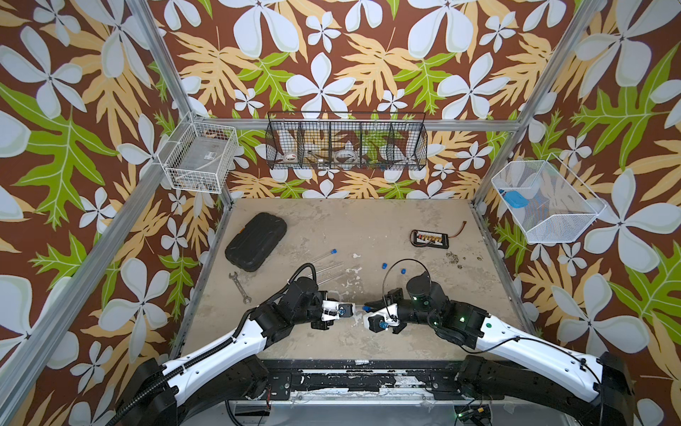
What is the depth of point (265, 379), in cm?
66.9
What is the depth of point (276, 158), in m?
0.992
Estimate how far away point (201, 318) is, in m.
0.888
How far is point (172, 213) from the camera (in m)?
0.857
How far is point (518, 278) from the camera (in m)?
0.990
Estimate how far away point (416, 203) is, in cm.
122.9
